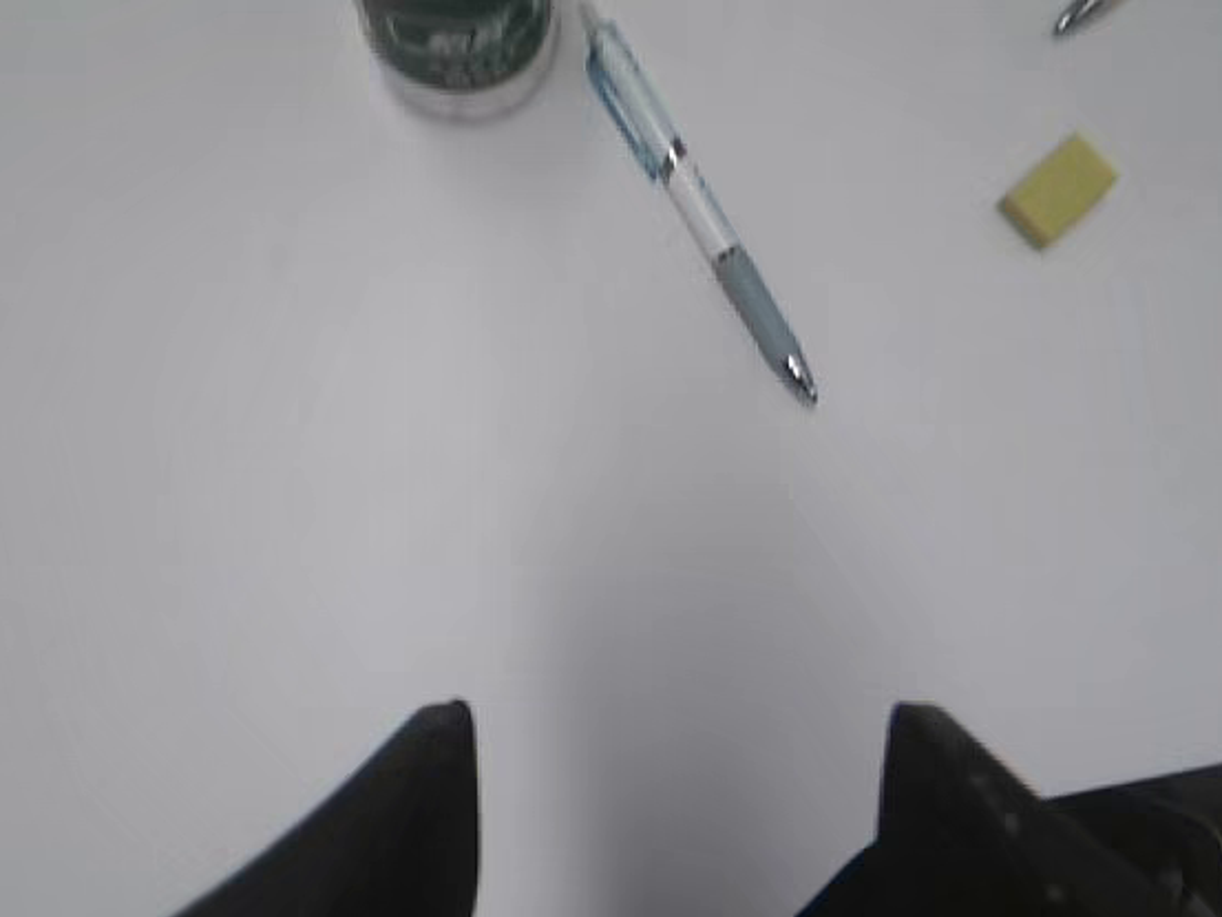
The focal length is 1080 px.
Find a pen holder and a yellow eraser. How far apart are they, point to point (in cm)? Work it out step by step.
Pen holder: at (462, 60), depth ≈ 31.0 cm
Yellow eraser: at (1061, 188), depth ≈ 35.6 cm
Gap across the image ≈ 18.8 cm
Depth gap = 35.6 - 31.0 = 4.6 cm
Total distance = sqrt(gap across the image^2 + depth gap^2) = sqrt(18.8^2 + 4.6^2) = 19.4 cm
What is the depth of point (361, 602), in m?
0.339
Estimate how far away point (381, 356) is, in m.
0.346
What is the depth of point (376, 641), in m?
0.338
